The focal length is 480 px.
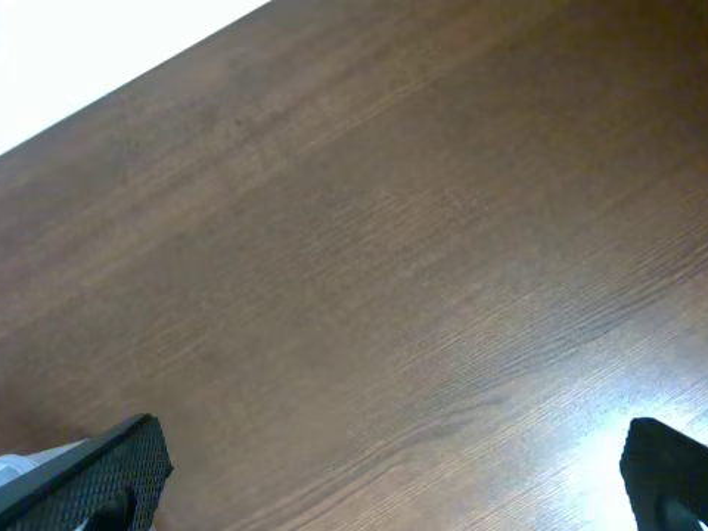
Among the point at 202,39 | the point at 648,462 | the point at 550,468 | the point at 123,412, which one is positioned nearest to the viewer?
the point at 648,462

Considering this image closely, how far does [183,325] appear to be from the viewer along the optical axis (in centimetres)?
42.8

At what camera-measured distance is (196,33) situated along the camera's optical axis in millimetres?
446

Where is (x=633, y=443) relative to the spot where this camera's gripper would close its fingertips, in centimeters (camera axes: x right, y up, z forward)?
(4.7, 0.0, -0.7)

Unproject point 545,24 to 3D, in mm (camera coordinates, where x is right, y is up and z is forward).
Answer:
(180, 227, 434)

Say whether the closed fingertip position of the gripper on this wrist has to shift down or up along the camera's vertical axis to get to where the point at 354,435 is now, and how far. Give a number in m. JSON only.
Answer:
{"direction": "down", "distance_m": 0.110}

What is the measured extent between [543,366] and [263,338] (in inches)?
9.56

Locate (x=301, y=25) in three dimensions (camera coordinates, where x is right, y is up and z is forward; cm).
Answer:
(-4.8, 22.5, 45.1)

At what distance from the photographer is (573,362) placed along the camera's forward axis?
39.9cm

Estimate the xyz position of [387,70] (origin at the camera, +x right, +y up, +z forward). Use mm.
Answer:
(31, 181, 440)

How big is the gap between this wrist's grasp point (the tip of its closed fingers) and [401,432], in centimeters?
32.9

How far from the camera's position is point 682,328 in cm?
39.5

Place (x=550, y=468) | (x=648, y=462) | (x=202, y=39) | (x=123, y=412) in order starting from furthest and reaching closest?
(x=202, y=39) > (x=123, y=412) > (x=550, y=468) > (x=648, y=462)

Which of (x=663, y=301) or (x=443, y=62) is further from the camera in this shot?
(x=443, y=62)

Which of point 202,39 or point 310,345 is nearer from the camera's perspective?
point 310,345

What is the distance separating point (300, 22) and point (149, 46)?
135 mm

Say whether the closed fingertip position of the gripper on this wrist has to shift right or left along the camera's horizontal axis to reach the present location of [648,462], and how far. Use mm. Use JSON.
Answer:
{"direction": "right", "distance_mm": 46}

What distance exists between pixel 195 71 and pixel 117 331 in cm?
24.5

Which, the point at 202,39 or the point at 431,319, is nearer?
the point at 431,319

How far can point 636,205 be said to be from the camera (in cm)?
41.0

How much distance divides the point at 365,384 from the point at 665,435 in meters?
0.343

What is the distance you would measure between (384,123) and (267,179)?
11.7cm

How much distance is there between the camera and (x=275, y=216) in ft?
1.419

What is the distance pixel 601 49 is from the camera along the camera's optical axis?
428 millimetres

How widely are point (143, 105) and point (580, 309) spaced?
0.435 metres

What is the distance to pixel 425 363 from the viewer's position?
0.408 metres

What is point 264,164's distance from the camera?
438mm
